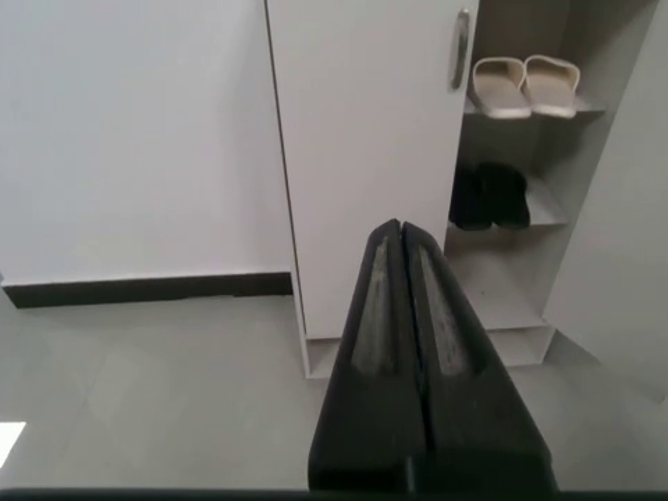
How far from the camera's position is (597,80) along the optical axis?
24.42 inches

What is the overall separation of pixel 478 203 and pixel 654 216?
9.76 inches

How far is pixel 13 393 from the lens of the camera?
87.4 cm

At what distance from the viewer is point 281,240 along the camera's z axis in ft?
3.14

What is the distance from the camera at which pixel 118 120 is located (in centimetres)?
78.8

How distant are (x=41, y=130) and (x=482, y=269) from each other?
0.84m

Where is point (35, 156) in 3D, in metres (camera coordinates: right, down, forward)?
(-0.520, -0.164, 0.826)

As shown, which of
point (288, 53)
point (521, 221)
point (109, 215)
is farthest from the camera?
point (109, 215)

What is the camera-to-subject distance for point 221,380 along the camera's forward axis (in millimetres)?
873

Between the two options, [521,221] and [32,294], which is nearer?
[521,221]

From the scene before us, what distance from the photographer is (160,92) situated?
761mm

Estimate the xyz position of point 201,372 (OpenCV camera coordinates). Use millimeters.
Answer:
(-255, 236, 892)

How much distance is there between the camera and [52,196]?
34.54 inches

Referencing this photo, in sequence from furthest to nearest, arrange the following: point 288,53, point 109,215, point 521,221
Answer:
point 109,215
point 521,221
point 288,53

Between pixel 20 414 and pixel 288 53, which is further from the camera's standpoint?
pixel 20 414

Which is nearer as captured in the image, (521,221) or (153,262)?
(521,221)

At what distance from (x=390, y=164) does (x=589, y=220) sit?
1.054 ft

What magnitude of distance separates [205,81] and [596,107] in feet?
1.94

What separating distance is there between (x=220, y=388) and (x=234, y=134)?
46.7cm

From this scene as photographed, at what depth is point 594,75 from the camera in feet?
2.05

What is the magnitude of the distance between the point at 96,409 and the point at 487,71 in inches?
34.14

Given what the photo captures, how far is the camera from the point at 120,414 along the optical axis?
2.717ft

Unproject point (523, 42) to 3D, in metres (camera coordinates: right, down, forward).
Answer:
(0.312, -0.342, 0.724)
